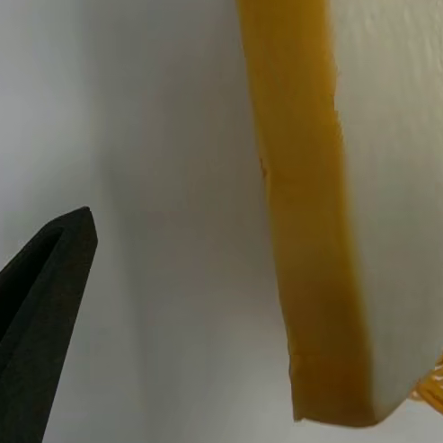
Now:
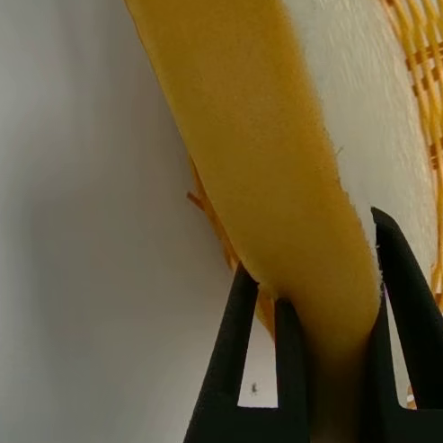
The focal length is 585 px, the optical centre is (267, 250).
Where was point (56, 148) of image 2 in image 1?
[197, 100]
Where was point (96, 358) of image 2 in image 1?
[201, 291]
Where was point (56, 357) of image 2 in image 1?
[168, 282]
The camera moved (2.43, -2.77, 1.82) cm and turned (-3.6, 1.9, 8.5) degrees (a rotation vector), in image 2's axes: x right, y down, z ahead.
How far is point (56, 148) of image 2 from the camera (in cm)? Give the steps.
In image 1: (197, 100)
Lens distortion: small
Corrected for the turn = (197, 100) rotated by (3.6, -1.9, -8.5) degrees = (151, 73)
Shift in x = 151 - 56 = 95 px
Pixels from centre = 151 - 267 = -116 px
Depth = (focal length * move right - pixels from centre * move ahead) / shift = (585 * 2.43 - (-116) * 1.82) / 95 = (1421.55 - (-211.12)) / 95 = 1632.67 / 95 = 17.2 cm
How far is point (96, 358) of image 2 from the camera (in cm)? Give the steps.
In image 1: (201, 291)
Lens distortion: small
Corrected for the turn = (201, 291) rotated by (3.6, -1.9, -8.5) degrees = (186, 265)
Shift in y = 265 - 358 = -93 px
Pixels from centre = 265 - 250 = 15 px
Depth = (focal length * move down - pixels from centre * move ahead) / shift = (585 * (-2.77) - 15 * 1.82) / (-93) = (-1620.45 - 27.3) / (-93) = -1647.75 / (-93) = 17.7 cm
